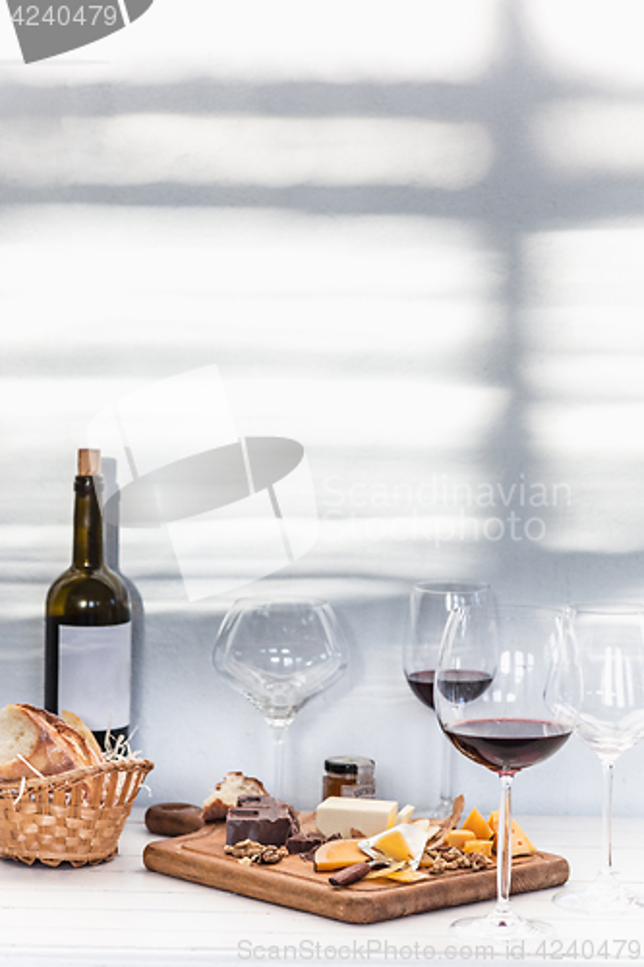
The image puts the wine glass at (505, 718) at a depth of 1.17 m.
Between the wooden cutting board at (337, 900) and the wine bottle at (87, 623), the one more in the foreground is the wooden cutting board.
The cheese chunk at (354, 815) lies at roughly 1.32 m from the camera.
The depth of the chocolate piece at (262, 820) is 1.30 m.
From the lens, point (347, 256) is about 1.51 m away.
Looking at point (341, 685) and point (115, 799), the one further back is point (341, 685).
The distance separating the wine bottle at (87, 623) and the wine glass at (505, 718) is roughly 0.43 m.
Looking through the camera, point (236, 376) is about 1.51 m away.
